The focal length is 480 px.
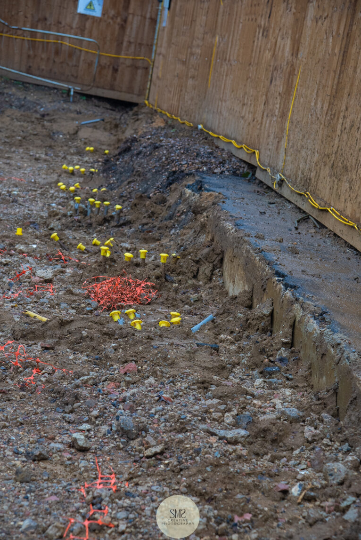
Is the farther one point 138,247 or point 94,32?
point 94,32

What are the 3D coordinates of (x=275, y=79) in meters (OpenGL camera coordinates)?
(1.13, 2.28, -5.72)

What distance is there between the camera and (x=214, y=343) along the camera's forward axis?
3.57 m

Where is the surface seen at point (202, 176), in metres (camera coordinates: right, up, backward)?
(0.28, 1.22, -6.22)

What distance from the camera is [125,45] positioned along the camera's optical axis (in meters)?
12.0

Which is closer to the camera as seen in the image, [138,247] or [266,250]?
[266,250]

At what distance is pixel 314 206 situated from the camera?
461cm

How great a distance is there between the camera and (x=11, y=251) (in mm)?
5001

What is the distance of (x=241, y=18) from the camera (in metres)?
6.96

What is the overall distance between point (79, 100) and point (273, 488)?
11389 millimetres

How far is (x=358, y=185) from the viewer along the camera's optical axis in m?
3.88

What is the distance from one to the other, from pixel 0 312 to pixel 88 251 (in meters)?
1.78

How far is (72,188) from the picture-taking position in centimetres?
619

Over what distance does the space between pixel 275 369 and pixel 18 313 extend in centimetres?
205

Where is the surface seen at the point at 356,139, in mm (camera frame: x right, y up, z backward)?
(1447, 1071, -3956)

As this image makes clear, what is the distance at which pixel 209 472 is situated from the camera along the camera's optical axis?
2.25 m

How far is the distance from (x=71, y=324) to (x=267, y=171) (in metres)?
3.28

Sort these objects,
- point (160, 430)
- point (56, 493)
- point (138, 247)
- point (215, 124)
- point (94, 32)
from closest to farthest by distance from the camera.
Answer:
1. point (56, 493)
2. point (160, 430)
3. point (138, 247)
4. point (215, 124)
5. point (94, 32)

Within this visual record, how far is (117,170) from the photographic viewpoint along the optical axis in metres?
8.15

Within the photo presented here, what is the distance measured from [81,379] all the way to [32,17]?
11.4 metres

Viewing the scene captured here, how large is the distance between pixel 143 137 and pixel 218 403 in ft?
22.6

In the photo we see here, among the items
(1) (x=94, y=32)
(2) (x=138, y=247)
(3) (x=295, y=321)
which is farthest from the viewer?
(1) (x=94, y=32)

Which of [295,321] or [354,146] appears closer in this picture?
[295,321]
